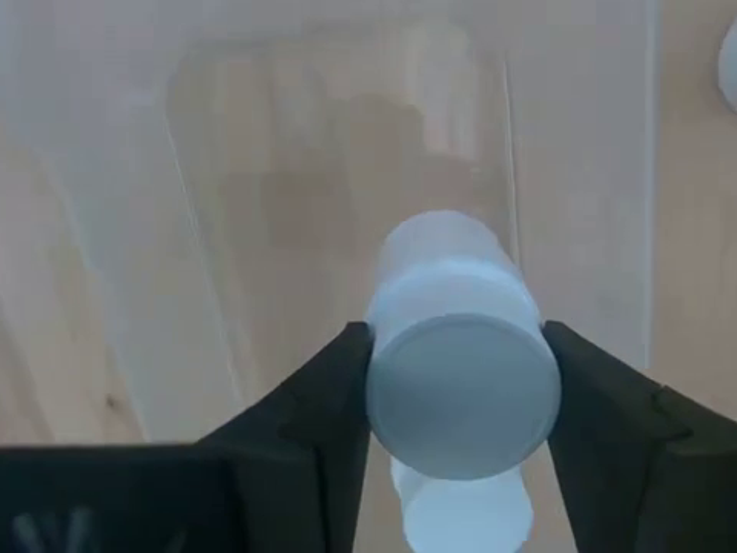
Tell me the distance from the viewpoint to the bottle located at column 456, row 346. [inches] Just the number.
3.6
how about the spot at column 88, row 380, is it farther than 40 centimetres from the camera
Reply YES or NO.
NO
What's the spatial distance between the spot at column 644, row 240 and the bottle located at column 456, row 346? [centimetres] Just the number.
14.4
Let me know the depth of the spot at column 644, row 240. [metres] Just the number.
0.194
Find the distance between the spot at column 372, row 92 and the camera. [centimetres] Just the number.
18.1
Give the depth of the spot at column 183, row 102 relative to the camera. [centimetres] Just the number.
18.4
